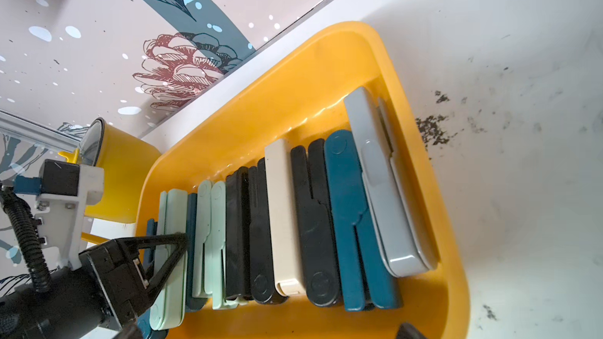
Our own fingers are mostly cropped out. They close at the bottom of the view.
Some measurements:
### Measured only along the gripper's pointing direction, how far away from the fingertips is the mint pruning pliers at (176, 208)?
219 millimeters

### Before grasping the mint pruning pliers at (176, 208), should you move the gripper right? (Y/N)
N

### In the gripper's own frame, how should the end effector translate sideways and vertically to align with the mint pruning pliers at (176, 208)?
118 millimeters left and 79 millimeters down

